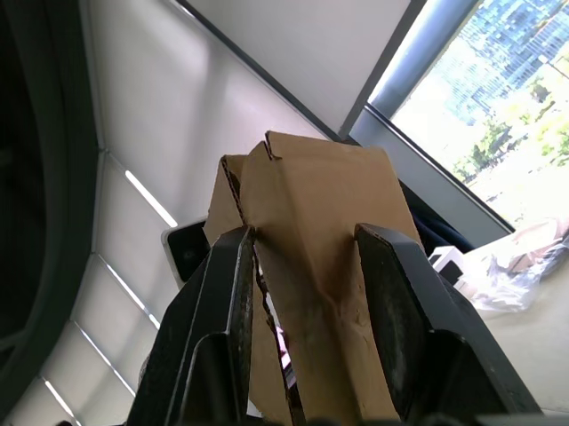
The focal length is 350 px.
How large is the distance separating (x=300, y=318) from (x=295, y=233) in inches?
0.96

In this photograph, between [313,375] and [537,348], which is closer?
[313,375]

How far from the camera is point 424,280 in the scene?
0.069 meters

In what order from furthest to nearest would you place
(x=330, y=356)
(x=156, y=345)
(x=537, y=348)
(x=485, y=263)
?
(x=485, y=263), (x=537, y=348), (x=330, y=356), (x=156, y=345)

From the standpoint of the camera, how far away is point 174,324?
0.064m

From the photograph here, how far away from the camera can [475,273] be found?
644mm

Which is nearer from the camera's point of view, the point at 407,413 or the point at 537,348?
the point at 407,413

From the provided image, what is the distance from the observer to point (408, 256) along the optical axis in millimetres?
75

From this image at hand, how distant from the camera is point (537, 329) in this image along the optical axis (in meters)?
0.432

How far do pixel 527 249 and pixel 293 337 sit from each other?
1.875ft

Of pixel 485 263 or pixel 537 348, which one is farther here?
pixel 485 263

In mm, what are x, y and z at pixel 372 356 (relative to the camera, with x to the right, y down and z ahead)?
(21, 37, 90)

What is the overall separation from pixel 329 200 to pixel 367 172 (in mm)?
31

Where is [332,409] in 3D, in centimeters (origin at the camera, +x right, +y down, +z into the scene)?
(1.1, 5.2, 9.2)

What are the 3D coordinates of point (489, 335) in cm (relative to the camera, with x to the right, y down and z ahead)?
(3.6, 2.2, 6.2)

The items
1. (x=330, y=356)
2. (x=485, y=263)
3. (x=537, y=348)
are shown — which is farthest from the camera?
(x=485, y=263)

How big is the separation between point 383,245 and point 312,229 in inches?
0.86

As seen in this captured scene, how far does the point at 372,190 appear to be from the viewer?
0.407 feet

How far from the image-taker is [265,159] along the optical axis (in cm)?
10.4

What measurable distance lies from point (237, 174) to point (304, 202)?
0.031 metres

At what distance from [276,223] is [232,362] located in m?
0.045

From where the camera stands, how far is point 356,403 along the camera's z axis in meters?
0.086

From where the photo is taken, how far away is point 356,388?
0.285ft
